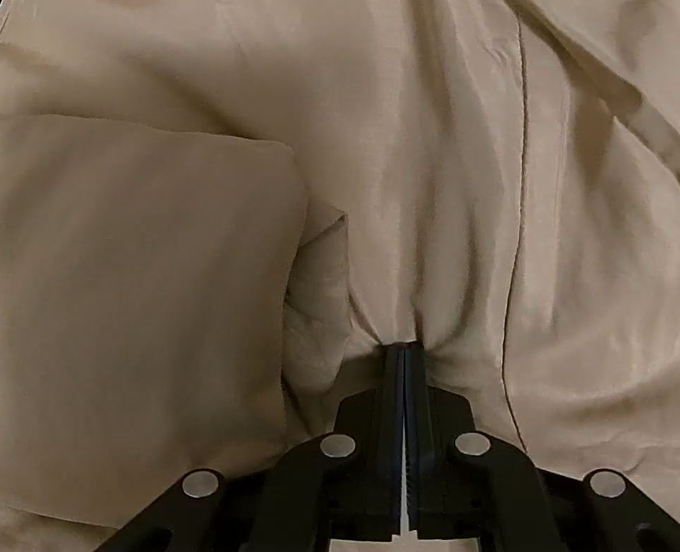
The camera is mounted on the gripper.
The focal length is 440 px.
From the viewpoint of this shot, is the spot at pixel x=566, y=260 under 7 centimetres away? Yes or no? no
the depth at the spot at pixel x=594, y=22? 9.7 centimetres
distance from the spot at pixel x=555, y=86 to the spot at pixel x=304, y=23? 7.1 centimetres
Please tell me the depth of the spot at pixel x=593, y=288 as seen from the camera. 10.2 centimetres
